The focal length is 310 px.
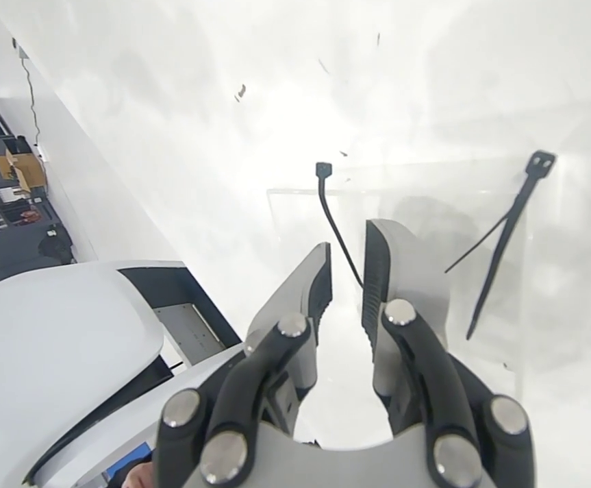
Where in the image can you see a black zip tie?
[324, 171]

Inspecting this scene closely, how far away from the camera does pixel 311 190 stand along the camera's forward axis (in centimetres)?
16.2

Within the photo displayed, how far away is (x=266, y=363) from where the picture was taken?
3.13 inches

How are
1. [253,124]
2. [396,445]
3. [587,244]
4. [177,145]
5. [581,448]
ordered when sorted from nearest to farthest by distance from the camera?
[396,445] < [587,244] < [581,448] < [253,124] < [177,145]

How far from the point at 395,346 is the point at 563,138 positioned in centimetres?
7.9

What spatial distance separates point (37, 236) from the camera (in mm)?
4482

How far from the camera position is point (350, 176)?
14.1 cm

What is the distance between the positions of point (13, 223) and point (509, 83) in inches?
216.09

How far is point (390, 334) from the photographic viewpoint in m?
0.078

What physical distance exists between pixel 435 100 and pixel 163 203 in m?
0.273

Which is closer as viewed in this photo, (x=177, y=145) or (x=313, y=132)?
(x=313, y=132)

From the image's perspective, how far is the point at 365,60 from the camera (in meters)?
0.116

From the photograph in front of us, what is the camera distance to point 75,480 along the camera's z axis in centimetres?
35.2

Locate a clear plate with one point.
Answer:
(426, 177)

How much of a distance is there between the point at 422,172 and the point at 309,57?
0.072 meters

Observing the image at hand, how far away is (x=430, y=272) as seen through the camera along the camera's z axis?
8.9 cm

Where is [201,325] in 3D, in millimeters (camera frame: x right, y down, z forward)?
(-199, 180, 719)

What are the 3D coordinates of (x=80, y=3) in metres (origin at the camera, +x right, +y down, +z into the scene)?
(-0.167, -0.193, 0.274)

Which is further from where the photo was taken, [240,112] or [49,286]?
[49,286]
